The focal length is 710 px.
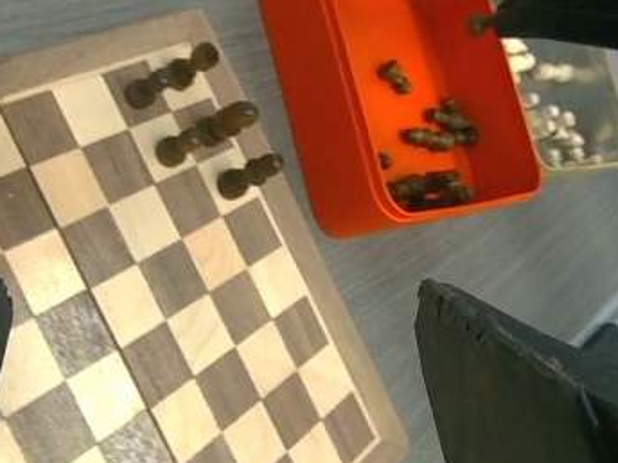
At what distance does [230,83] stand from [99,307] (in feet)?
0.508

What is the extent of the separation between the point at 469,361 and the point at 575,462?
34 millimetres

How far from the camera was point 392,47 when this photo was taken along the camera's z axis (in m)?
0.548

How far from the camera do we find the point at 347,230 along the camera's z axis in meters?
0.448

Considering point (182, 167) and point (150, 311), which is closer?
point (150, 311)

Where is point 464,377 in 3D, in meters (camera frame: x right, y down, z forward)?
(0.026, 0.025, 0.125)

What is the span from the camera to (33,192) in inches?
11.84

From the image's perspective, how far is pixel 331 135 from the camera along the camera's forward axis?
433 mm

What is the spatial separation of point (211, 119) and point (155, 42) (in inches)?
2.05

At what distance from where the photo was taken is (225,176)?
14.65 inches

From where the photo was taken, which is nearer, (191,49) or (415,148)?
(191,49)

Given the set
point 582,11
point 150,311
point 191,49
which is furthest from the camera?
point 582,11

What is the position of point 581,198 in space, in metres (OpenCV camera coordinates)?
(0.257, -0.032, 0.704)

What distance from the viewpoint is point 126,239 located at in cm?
32.8

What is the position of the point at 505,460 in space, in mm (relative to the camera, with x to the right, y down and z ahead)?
(29, 34, 109)

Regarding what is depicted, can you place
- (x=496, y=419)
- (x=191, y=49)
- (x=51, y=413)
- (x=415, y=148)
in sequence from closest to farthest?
(x=496, y=419), (x=51, y=413), (x=191, y=49), (x=415, y=148)

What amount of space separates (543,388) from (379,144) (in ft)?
1.384

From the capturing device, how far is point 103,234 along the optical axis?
1.051 feet

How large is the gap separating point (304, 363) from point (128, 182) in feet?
0.450

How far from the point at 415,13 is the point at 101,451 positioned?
43.1 centimetres

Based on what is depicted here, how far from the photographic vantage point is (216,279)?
14.14 inches

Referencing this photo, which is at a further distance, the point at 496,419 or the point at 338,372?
the point at 338,372

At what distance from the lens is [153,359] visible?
32.4cm
